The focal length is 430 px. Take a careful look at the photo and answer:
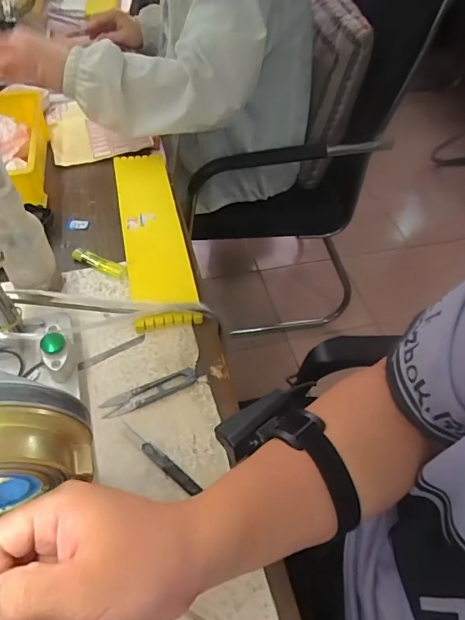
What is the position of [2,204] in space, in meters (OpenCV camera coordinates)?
(-0.235, -0.107, 0.442)

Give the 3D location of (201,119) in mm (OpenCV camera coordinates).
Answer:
(-49, -298, 678)

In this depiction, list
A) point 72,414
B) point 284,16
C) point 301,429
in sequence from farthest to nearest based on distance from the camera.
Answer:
1. point 284,16
2. point 301,429
3. point 72,414

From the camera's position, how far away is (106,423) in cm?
44.0

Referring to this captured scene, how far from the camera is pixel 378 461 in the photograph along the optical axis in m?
0.337

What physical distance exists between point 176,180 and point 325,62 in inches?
16.52

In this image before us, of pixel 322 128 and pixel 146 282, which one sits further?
pixel 322 128

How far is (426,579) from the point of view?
0.339m

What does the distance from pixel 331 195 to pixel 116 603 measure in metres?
1.000

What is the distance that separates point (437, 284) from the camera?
1758 mm

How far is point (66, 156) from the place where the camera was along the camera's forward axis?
2.392 ft

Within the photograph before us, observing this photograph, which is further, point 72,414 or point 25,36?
point 25,36

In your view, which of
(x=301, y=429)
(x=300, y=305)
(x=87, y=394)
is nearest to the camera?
(x=301, y=429)

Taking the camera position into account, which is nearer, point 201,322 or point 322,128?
point 201,322

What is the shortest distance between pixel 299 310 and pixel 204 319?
3.392 ft

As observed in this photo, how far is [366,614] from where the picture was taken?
0.384 m

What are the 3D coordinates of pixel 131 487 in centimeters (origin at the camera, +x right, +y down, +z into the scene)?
(-9.5, 16.7, 40.6)

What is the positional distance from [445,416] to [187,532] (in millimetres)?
211

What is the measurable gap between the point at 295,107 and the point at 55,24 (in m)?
0.615

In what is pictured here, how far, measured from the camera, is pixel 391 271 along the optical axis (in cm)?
171.9

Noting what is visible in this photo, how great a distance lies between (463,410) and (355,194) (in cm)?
82.9

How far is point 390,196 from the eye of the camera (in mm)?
2041

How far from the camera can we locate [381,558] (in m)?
0.386
